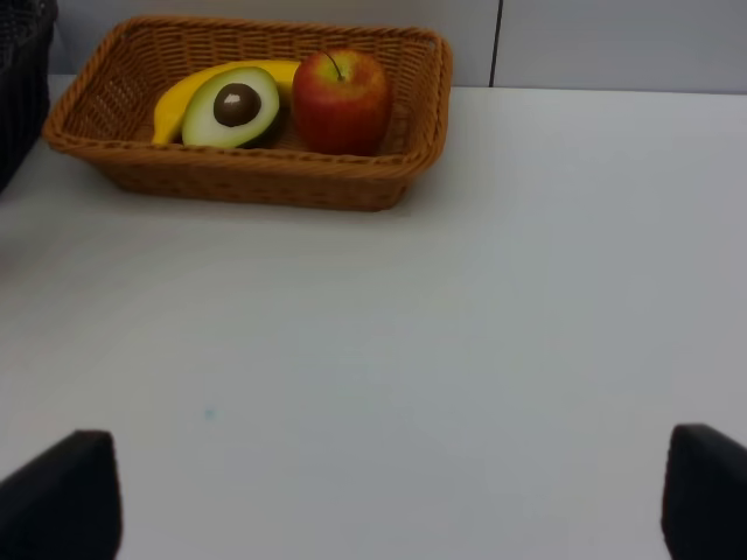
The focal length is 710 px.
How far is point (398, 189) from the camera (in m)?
0.55
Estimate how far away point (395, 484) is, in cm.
41.6
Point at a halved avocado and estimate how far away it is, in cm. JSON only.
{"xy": [235, 107], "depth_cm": 57.0}
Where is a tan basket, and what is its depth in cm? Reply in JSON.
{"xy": [99, 123], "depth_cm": 58.9}
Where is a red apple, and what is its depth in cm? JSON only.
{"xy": [341, 86], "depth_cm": 54.3}
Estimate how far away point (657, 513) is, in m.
0.41
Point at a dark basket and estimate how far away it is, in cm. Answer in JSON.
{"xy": [27, 20], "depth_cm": 60.1}
